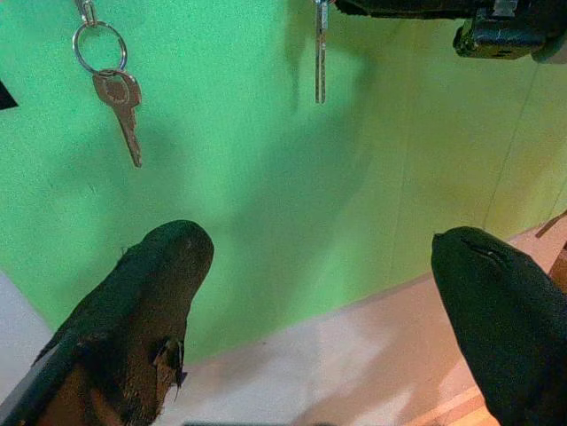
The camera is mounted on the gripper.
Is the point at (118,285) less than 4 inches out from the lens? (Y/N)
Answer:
Y
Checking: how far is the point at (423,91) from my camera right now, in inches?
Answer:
9.8 inches
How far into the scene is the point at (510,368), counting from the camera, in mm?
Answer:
68 millimeters
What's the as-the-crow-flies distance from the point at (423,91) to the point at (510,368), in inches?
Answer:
8.7 inches
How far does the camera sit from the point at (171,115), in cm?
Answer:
19.5 centimeters
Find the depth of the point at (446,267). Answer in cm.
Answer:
9.3 centimeters
